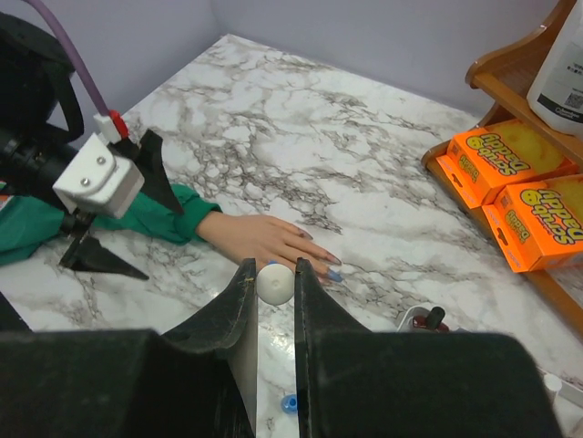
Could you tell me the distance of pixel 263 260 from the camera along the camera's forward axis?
19.36 inches

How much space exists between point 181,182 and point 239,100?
0.729 feet

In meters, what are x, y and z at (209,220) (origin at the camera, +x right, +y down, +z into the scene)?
(-0.121, -0.001, 0.516)

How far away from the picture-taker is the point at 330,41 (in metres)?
0.715

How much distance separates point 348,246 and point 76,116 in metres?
0.360

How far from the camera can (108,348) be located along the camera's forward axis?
3.7 cm

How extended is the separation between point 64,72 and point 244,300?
27.7cm

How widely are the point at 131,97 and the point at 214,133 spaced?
260mm

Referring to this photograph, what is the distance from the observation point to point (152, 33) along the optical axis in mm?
765

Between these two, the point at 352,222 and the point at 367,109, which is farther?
the point at 367,109

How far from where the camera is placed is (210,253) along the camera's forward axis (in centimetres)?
53.9

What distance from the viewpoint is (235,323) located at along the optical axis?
86 millimetres

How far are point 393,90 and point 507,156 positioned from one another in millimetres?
274

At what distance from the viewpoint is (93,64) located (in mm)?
698

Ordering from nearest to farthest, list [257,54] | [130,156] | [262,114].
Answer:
[130,156] → [262,114] → [257,54]

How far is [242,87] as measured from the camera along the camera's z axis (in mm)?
751

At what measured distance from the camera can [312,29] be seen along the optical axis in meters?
0.720

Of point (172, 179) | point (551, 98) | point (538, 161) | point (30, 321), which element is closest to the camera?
point (551, 98)

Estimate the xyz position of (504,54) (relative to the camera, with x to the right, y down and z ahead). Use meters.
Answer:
(0.256, -0.202, 0.430)

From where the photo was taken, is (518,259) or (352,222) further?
(352,222)

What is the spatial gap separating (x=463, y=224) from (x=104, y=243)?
1.820ft

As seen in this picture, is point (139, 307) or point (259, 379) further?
point (139, 307)

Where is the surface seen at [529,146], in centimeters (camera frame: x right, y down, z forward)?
(32.4, -10.2, 48.6)
